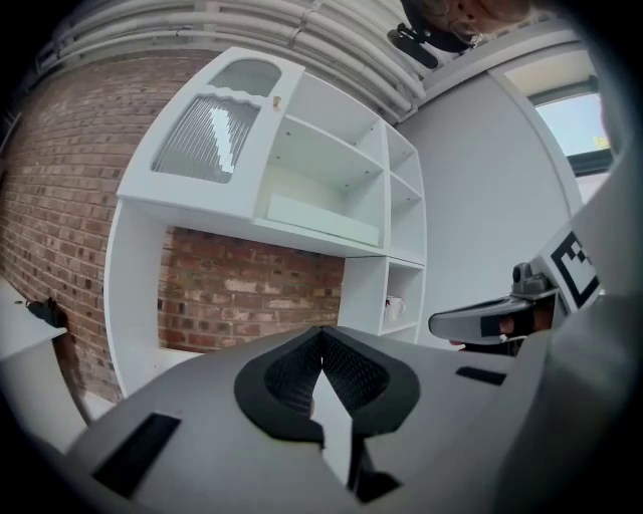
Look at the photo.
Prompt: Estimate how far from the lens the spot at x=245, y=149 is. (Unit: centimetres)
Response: ~26.4 centimetres

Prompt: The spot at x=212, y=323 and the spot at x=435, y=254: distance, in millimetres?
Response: ~1291 millimetres

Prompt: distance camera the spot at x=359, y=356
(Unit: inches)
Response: ~2.5 inches

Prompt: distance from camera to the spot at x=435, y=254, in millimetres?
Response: ~894 millimetres

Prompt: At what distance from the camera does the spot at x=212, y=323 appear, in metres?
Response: ~0.486 metres

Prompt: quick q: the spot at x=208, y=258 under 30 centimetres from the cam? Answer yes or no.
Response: no

